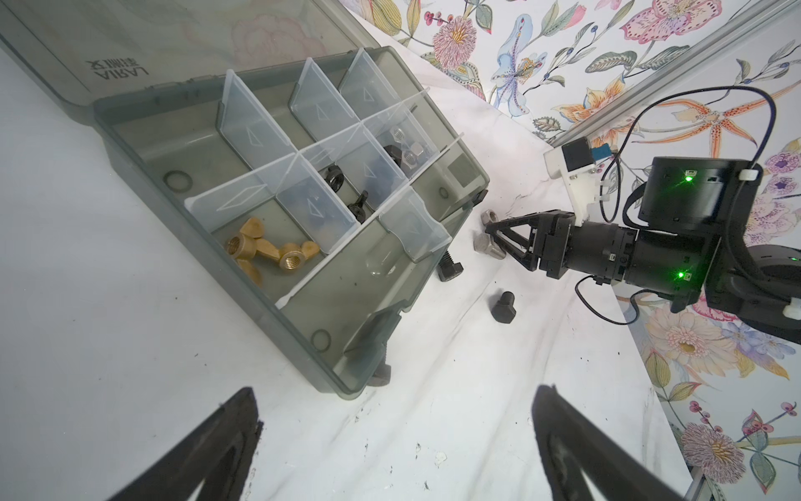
### How far does the arm still need to advance before the fingertips are even with the grey organizer box seen at 251,131 (cm)?
15.0

### Say how far the tool tip is from the black bolt seen at 505,312. Use cm.
27.2

### Move the jaws to point at the grey organizer box seen at 251,131: how far each way (cm)?
10.0 left, 6.4 up

